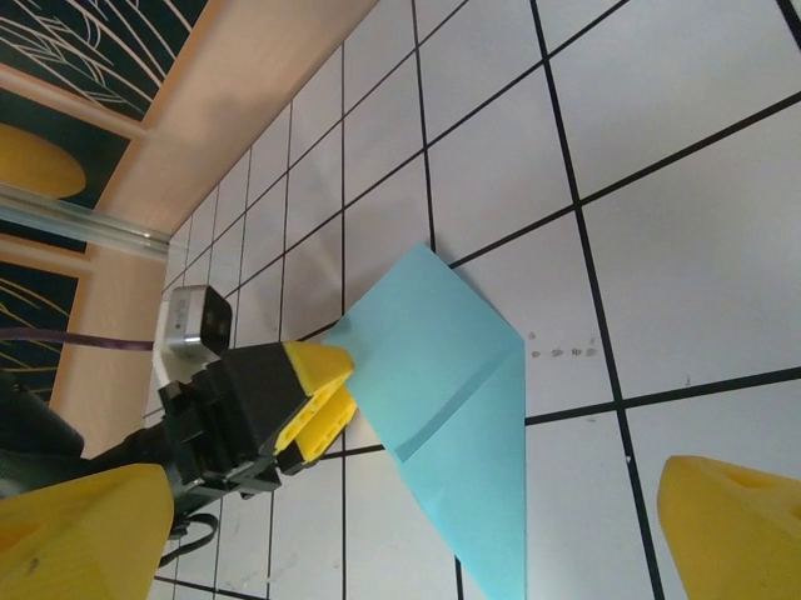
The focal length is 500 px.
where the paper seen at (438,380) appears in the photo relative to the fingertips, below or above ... Above.
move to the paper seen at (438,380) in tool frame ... Right: 1.9 cm; down: 8.9 cm; forward: 16.2 cm.
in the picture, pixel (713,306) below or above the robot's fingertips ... Above.
